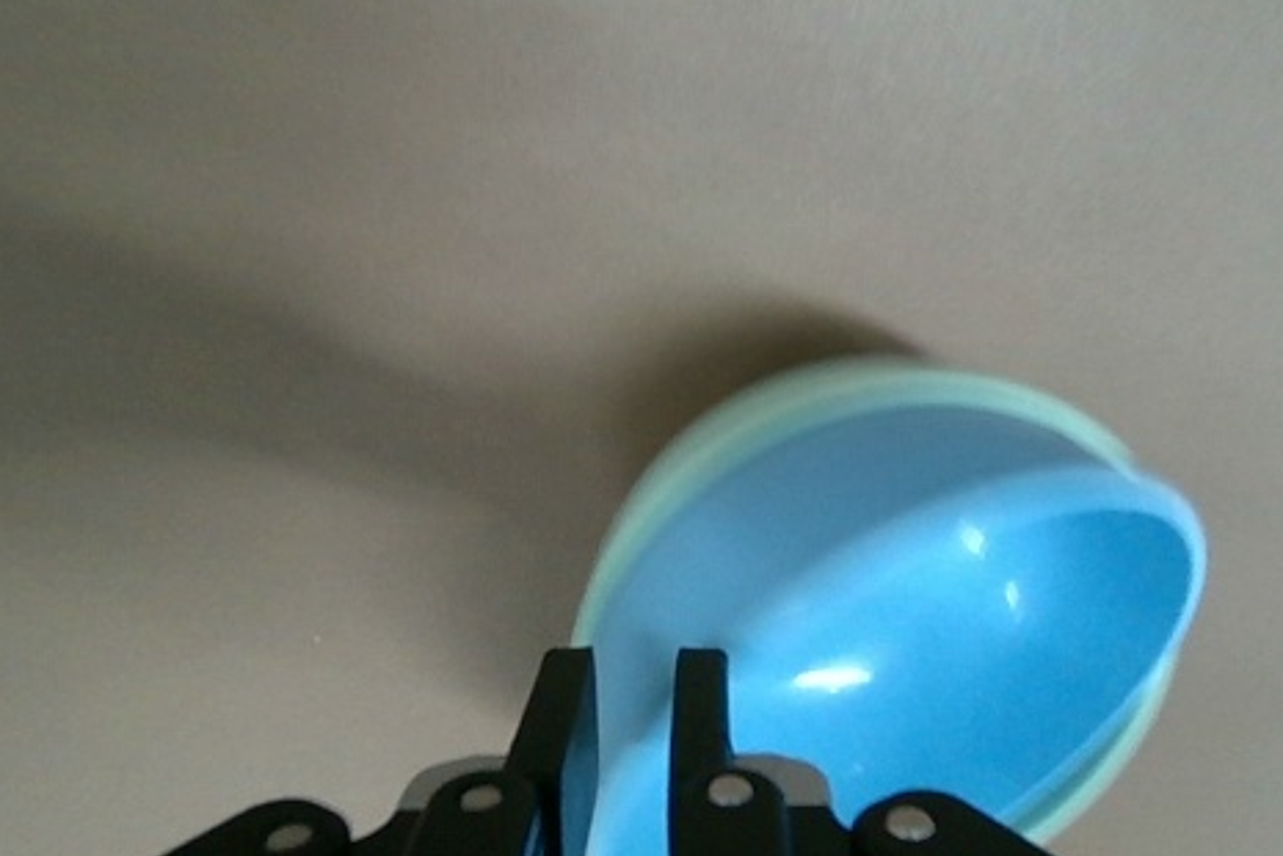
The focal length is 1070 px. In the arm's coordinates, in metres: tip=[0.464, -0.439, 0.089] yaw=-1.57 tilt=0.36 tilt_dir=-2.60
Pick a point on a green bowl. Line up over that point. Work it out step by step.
Green bowl: at (647, 559)
Going straight down, the gripper lands at: (634, 687)
Gap right in the image ≈ 0.007 m
Gap up in the image ≈ 0.001 m
Image right, in the arm's axes = (cos(yaw), sin(yaw)) = (cos(-1.57), sin(-1.57)) = (0.001, -1.000)
Image up, in the arm's axes = (-sin(yaw), cos(yaw)) = (1.000, 0.001)
Move = gap right × image right + gap up × image up = 0.007 × (0.001, -1.000) + 0.001 × (1.000, 0.001) = (0.001, -0.007) m
Goal = tip + move = (0.464, -0.439) + (0.001, -0.007) = (0.465, -0.446) m
Length of the move = √(0.001² + (-0.007)²) = 0.007 m
Lined up before moving (within 0.02 m)? 0.007 < 0.02, so yes
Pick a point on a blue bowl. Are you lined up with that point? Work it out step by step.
Blue bowl: at (920, 642)
Going straight down, the gripper lands at: (634, 687)
Gap right in the image ≈ 0.074 m
Gap up in the image ≈ -0.052 m, after correcting for the viewing angle (in raw pixels, the point is above the landing spot)
Image right, in the arm's axes = (cos(yaw), sin(yaw)) = (cos(-1.57), sin(-1.57)) = (0.001, -1.000)
Image up, in the arm's axes = (-sin(yaw), cos(yaw)) = (1.000, 0.001)
Move = gap right × image right + gap up × image up = 0.074 × (0.001, -1.000) + (-0.052) × (1.000, 0.001) = (-0.052, -0.074) m
Goal = tip + move = (0.464, -0.439) + (-0.052, -0.074) = (0.412, -0.513) m
Length of the move = √((-0.052)² + (-0.074)²) = 0.090 m
Lined up (within 0.02 m)? 0.090 ≥ 0.02, so no
